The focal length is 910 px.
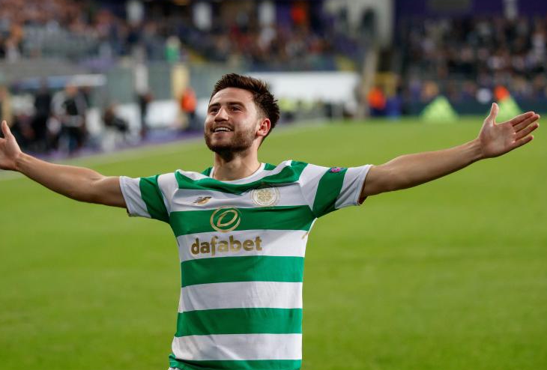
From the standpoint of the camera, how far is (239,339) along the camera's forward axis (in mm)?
3706

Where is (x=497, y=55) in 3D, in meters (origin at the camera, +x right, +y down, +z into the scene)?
(13.95, -8.09, 56.91)

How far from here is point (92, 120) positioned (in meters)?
33.0

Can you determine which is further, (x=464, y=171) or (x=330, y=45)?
(x=330, y=45)

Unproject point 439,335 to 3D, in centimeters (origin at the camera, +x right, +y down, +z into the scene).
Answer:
(149, 135, 820)

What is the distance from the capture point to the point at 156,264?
38.4 ft

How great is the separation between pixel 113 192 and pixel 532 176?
17.7m

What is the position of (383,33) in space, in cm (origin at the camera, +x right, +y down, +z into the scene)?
(778, -1076, 6465)

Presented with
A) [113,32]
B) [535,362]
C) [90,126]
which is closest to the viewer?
[535,362]

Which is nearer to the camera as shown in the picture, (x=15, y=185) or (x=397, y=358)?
(x=397, y=358)

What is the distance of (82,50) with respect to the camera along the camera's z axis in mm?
38028

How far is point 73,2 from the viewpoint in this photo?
52.3 meters

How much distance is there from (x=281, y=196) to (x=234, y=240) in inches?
11.1

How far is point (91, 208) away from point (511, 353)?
35.7ft

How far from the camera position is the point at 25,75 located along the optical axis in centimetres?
2994

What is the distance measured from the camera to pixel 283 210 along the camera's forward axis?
3.86m

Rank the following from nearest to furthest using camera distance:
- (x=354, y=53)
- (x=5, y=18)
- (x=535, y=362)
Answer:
(x=535, y=362)
(x=5, y=18)
(x=354, y=53)

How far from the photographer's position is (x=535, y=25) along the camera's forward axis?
6006 cm

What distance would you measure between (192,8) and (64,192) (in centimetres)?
5915

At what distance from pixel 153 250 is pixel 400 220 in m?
4.37

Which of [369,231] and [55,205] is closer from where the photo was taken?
[369,231]

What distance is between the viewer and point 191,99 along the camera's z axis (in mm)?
38935

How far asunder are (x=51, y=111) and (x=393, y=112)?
27101 millimetres
